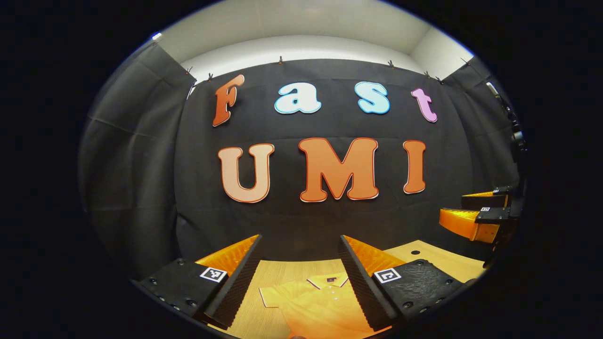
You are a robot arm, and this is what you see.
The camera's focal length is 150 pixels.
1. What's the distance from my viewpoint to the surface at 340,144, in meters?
About 0.370 meters.
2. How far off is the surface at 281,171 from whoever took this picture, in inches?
Roughly 14.8 inches.
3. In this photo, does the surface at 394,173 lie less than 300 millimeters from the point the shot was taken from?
nope
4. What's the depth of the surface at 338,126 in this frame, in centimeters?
Around 37.5 centimeters.
